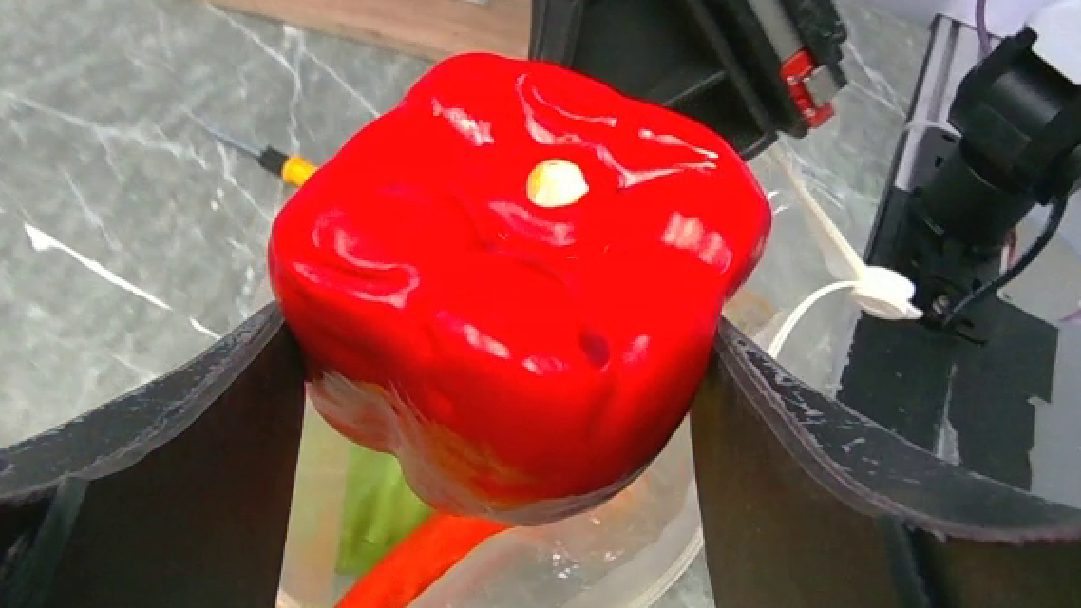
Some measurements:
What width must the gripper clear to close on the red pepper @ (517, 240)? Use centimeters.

6.5 cm or so.

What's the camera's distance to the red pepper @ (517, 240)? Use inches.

Maybe 4.6 in.

